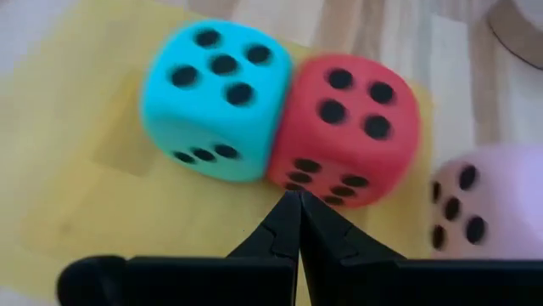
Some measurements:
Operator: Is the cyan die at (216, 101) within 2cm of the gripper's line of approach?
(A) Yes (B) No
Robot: B
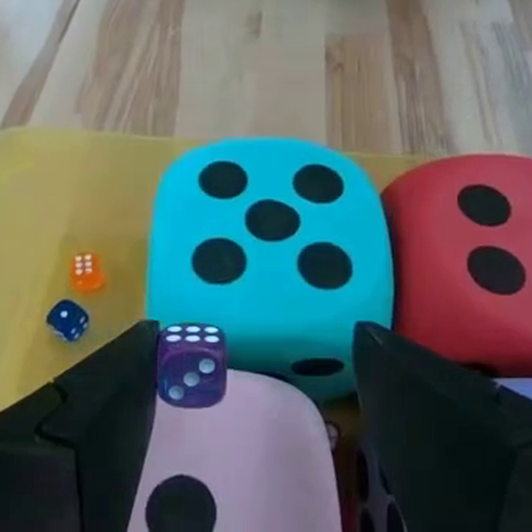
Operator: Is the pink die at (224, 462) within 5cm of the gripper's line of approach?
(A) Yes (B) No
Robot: A
